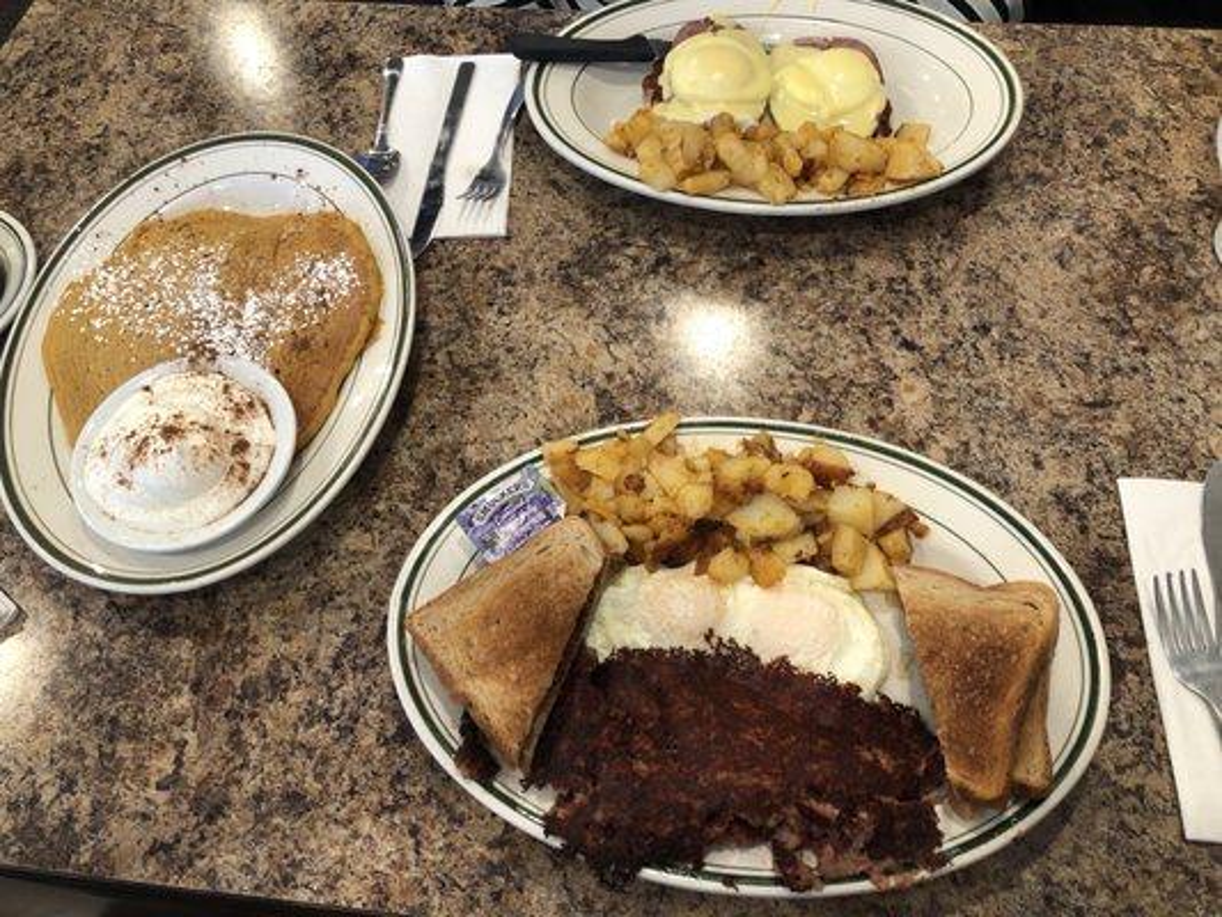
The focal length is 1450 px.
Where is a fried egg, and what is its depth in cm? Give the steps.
Position in the image: (746, 620)
Opposite edges: (599, 604), (881, 636)
Size in pixels = sqrt((881 - 599)^2 + (636 - 604)^2) = 284 px
Physical size ≈ 12.3 cm
Depth = focal length * physical size / size in pixels = 1450 * 12.3 / 284 = 62.8 cm
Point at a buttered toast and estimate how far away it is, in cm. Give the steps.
Position in the image: (514, 633)
Opposite edges: (473, 718), (574, 516)
Size in pixels = sqrt((574 - 473)^2 + (718 - 516)^2) = 226 px
Physical size ≈ 9.6 cm
Depth = focal length * physical size / size in pixels = 1450 * 9.6 / 226 = 61.6 cm
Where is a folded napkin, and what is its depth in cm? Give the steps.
Position in the image: (1181, 711)
Opposite edges: (1154, 482), (1204, 840)
Size in pixels = sqrt((1204 - 1154)^2 + (840 - 482)^2) = 361 px
Physical size ≈ 16.3 cm
Depth = focal length * physical size / size in pixels = 1450 * 16.3 / 361 = 65.5 cm
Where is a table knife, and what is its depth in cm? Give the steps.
Position in the image: (439, 161)
Opposite edges: (416, 255), (468, 60)
Size in pixels = sqrt((468 - 416)^2 + (255 - 60)^2) = 202 px
Physical size ≈ 11.2 cm
Depth = focal length * physical size / size in pixels = 1450 * 11.2 / 202 = 80.4 cm
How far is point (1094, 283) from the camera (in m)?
0.753
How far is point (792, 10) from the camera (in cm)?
87.0
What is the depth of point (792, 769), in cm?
58.1
